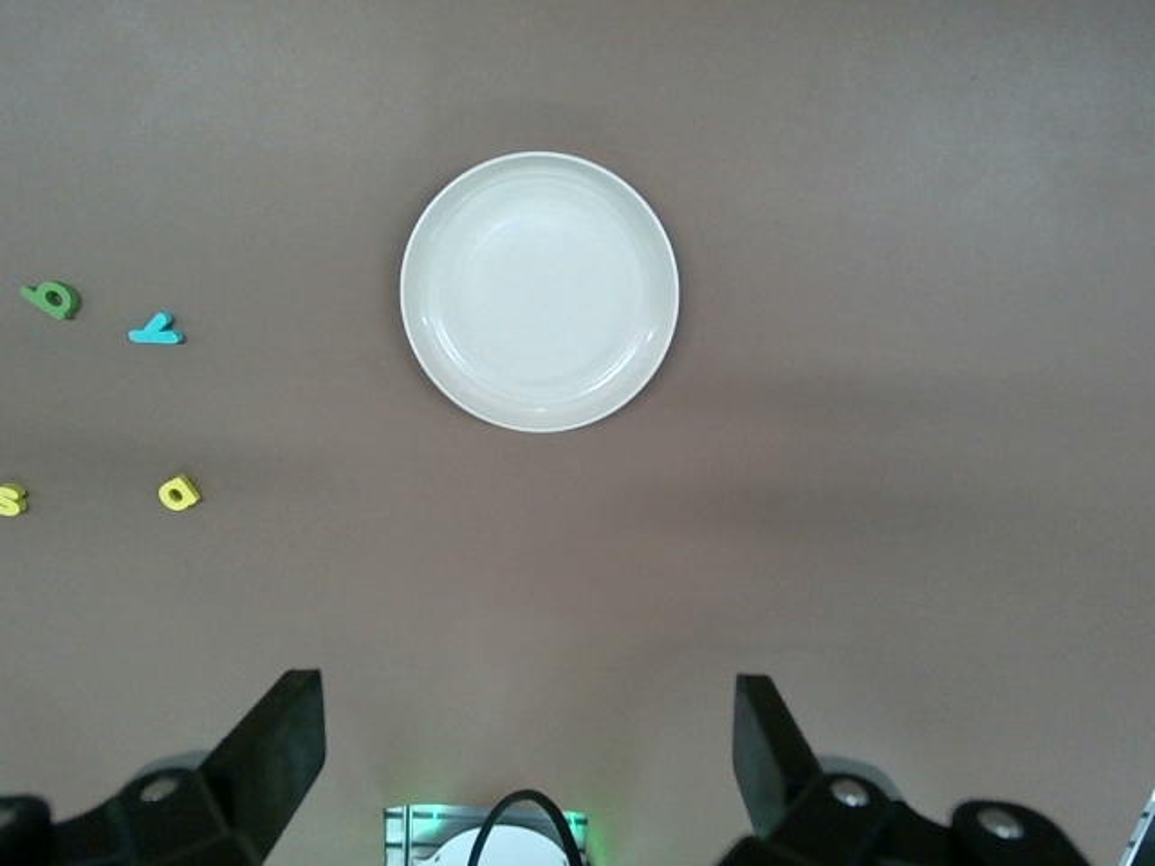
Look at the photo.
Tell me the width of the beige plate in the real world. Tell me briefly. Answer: Best guess: 20.0 cm.
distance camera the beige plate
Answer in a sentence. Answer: The beige plate sits about 51.5 cm away.
